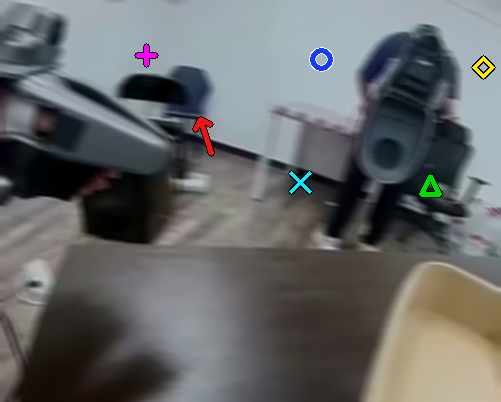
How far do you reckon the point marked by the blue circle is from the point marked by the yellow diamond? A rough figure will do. It comes to 1.6m.
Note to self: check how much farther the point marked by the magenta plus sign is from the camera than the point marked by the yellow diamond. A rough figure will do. Depth difference is 1.0m.
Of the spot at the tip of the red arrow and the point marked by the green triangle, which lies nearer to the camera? Should be the point marked by the green triangle.
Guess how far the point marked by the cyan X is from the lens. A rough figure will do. That's 3.0m.
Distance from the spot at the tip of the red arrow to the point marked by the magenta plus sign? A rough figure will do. Somewhere around 1.0m.
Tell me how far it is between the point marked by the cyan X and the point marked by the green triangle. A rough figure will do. Roughly 1.3m.
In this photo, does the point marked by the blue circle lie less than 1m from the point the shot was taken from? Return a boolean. False
